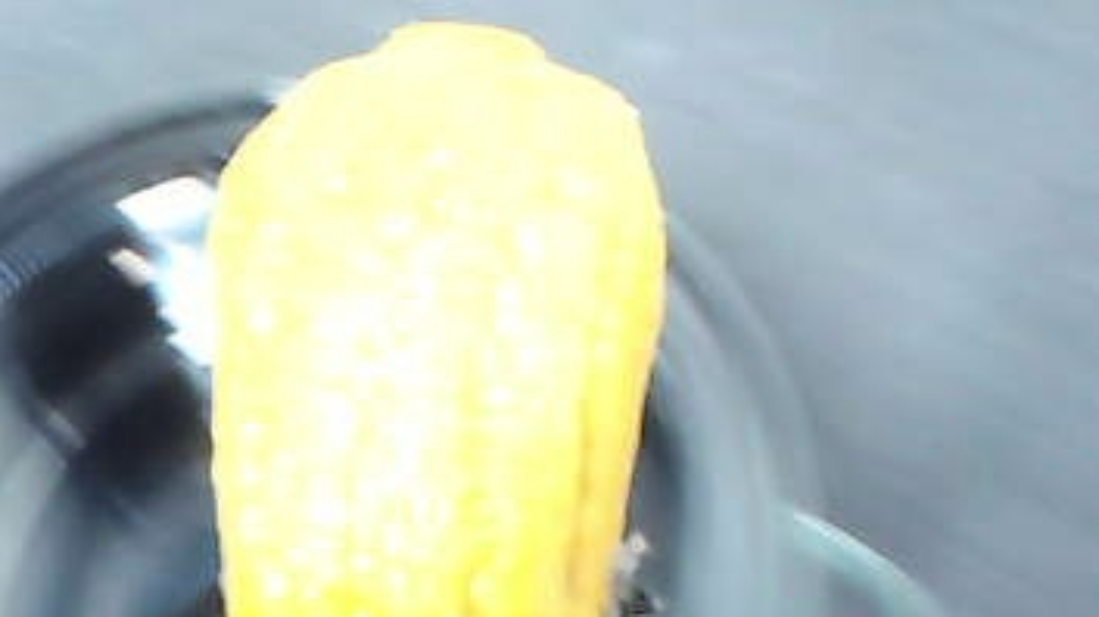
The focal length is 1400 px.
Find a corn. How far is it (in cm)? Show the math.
Position in the image: (440, 225)
Edge pixels: (222, 559), (611, 559)
Size in the image = 611 − 222 = 389 px
True size ≈ 3.1 cm
Depth = focal length × true size / size in the image = 1400 × 3.1 / 389 = 11.2 cm
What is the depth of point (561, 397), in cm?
10.5
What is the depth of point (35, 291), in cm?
36.7
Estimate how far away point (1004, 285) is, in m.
0.502
